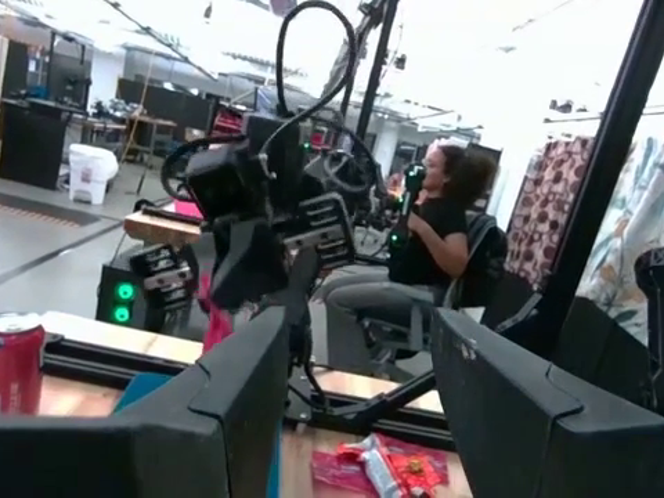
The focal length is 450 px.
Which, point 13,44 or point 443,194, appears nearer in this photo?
point 443,194

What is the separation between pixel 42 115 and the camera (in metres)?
4.67

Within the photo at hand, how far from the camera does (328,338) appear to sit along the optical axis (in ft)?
7.86

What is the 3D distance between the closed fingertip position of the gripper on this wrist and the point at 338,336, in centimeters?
230.4

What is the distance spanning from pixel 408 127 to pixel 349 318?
295.7 cm

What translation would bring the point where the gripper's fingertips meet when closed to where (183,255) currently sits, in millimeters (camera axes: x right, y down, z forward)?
(-129, -15, 253)

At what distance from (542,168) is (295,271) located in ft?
12.07

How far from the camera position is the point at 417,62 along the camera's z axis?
4.60 metres

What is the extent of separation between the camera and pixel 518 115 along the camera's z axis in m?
4.48

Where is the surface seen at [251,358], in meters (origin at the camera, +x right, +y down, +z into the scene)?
(-0.014, 0.019, 0.076)

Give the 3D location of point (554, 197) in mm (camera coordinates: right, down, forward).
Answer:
(1652, -385, 3360)

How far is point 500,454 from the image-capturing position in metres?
0.07

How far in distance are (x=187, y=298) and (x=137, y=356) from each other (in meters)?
0.37

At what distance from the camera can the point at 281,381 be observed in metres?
0.09

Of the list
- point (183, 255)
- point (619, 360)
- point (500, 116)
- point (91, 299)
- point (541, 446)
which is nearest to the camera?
point (541, 446)

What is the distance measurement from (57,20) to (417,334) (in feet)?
16.69

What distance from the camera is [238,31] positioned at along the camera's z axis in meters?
4.84

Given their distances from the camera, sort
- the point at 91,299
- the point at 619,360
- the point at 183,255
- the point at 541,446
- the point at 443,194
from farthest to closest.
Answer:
1. the point at 91,299
2. the point at 619,360
3. the point at 443,194
4. the point at 183,255
5. the point at 541,446

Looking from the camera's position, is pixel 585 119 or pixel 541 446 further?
pixel 585 119

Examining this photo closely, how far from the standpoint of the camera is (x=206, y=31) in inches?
189.89

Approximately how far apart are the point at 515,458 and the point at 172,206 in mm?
1933

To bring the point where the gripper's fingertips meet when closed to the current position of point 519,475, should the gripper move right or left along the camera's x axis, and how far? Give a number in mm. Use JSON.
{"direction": "right", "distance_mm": 20}

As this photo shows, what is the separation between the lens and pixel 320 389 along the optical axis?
0.69 m

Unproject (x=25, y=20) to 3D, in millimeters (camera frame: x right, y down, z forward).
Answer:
(-3238, -2416, 4640)

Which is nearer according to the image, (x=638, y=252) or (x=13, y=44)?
(x=638, y=252)

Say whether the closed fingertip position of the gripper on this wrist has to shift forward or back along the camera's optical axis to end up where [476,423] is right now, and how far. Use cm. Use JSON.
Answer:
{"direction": "back", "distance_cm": 2.9}

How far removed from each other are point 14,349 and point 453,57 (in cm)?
483.4
